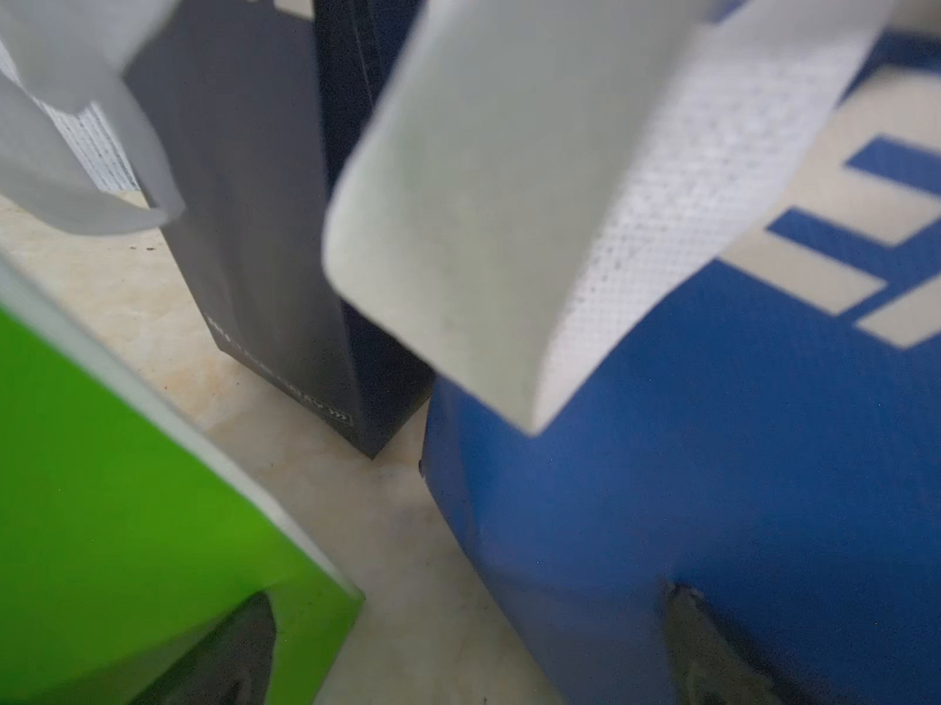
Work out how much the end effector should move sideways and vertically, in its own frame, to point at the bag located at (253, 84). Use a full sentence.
The sideways and vertical offset from the gripper's axis to the bag located at (253, 84) is 0.058m to the left and 0.105m up.
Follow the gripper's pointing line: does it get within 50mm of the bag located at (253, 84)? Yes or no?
No
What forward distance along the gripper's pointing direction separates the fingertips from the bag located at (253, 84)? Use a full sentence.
Measured along the approach axis, the fingertips are short of the bag located at (253, 84) by 0.060m.
